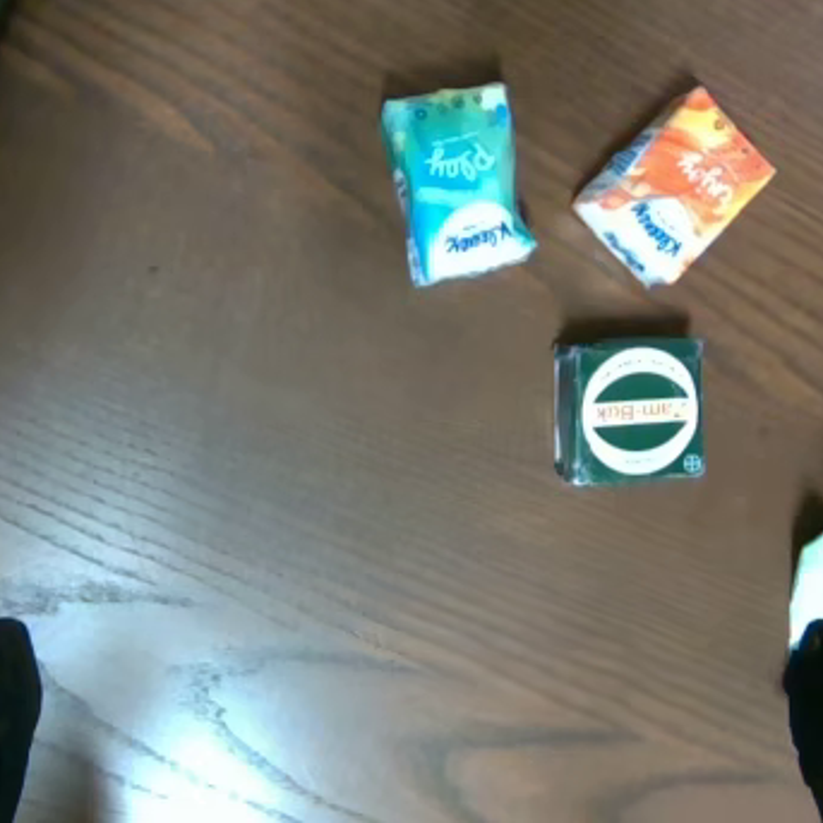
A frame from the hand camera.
Determine the axial distance between the fingertips and the dark-green box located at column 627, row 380. [centimeters]
Answer: 24
Please say if the dark-green box is on the left or right of the tool.
Answer: right
